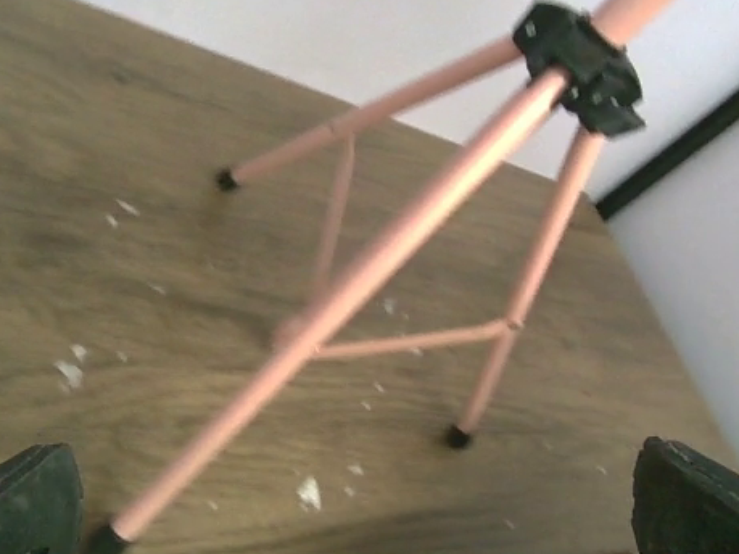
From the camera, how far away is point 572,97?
0.822 ft

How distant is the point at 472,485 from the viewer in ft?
1.615

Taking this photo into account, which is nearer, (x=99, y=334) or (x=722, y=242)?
(x=99, y=334)

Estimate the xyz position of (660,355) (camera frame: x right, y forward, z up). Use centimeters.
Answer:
(37.2, 81.6, -9.9)

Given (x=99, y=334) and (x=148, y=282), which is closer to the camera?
(x=99, y=334)

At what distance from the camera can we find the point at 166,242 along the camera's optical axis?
0.453 meters

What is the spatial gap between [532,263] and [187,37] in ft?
1.441

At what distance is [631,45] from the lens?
769 millimetres

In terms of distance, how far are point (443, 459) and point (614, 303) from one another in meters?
0.434

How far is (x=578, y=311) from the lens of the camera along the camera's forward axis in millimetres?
755

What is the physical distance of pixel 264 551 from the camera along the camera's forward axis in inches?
14.47

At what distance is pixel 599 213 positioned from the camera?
102.9 cm

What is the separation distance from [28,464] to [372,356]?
0.431 metres

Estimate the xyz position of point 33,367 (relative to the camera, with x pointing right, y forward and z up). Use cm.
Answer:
(-18.8, 34.7, -5.1)

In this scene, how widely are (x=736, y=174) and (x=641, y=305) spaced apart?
0.231 metres

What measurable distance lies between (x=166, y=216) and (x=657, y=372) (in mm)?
614

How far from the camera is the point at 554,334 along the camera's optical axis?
0.693m

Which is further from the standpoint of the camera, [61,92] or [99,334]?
[61,92]

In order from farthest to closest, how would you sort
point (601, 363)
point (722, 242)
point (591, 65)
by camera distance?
point (722, 242)
point (601, 363)
point (591, 65)

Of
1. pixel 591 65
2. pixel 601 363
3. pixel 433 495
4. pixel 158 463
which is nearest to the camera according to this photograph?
pixel 591 65

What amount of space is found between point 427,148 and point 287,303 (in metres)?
0.359

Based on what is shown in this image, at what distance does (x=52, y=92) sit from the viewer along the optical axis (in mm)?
468

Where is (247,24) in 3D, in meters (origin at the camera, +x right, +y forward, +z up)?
(-0.122, 0.615, 0.252)
